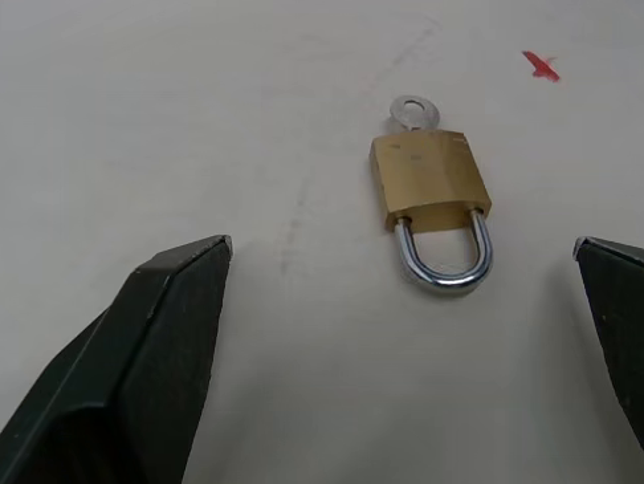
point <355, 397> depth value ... 9.4 centimetres
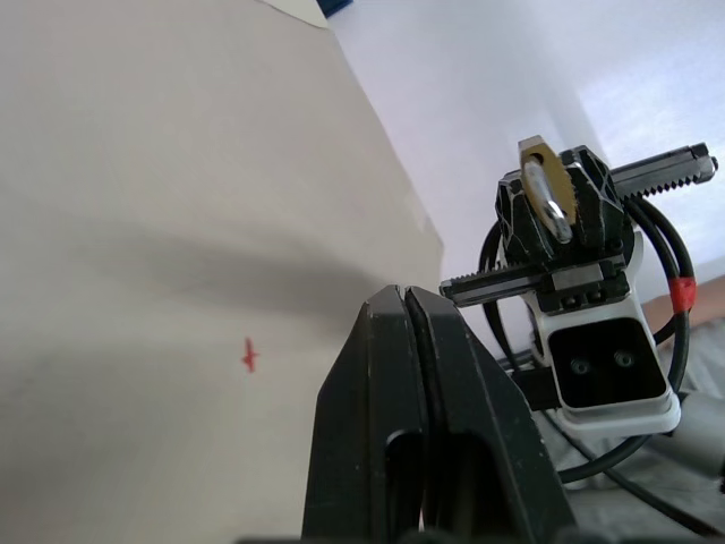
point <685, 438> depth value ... 32.2 centimetres
